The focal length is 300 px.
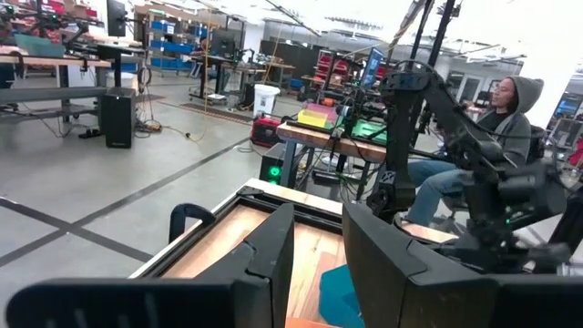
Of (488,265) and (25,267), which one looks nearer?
(488,265)

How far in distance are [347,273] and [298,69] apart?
16.767ft

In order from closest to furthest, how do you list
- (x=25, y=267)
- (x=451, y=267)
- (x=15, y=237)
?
(x=451, y=267) → (x=25, y=267) → (x=15, y=237)

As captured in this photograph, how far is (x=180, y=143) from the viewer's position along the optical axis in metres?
3.734

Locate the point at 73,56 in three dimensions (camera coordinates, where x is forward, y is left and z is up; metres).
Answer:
(3.170, 2.389, 1.197)

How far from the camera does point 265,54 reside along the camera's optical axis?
529.5 cm

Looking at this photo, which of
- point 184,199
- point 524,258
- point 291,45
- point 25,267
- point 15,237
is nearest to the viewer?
point 524,258

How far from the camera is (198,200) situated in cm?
251.5

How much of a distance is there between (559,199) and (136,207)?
2447 mm

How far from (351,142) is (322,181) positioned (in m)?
1.153

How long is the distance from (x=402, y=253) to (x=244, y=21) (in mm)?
5686

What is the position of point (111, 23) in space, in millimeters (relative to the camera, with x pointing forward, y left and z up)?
(3662, 2279, 1794)

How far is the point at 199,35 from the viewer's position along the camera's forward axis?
212.58 inches

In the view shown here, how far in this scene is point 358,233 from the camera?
0.086 m

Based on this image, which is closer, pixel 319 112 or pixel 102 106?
pixel 319 112

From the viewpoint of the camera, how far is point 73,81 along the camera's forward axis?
332.5 centimetres

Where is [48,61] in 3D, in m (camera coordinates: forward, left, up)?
(2.740, 2.296, 0.984)

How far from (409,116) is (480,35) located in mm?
4932

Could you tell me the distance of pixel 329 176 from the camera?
2832mm

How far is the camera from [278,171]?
7.771 ft

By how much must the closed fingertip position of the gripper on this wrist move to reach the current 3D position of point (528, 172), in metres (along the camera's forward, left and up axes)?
(0.340, -0.353, 0.009)

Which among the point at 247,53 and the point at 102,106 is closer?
the point at 102,106

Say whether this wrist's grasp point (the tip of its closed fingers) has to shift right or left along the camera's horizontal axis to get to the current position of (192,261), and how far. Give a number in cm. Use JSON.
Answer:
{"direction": "left", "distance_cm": 19.9}

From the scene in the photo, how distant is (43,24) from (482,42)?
5.732m

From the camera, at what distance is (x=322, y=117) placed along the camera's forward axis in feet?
6.620

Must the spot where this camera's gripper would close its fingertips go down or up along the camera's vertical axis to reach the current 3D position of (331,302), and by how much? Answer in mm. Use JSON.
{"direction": "down", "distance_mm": 196}

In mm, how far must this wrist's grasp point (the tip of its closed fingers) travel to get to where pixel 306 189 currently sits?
2660
